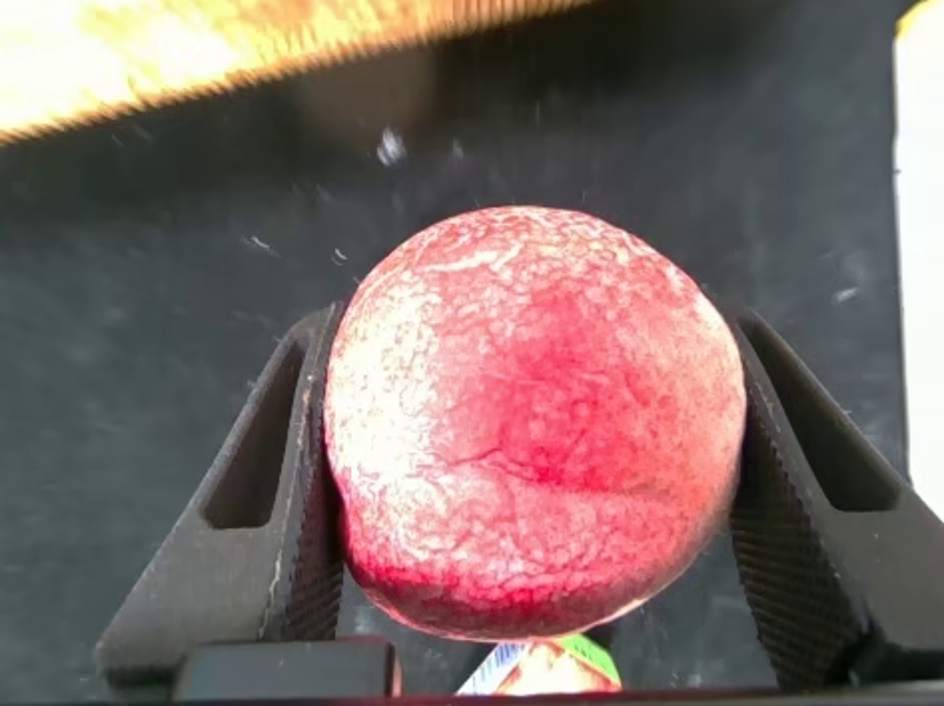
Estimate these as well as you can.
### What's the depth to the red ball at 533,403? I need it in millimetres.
I'd say 79 mm.

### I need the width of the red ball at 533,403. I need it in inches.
Maybe 2.3 in.

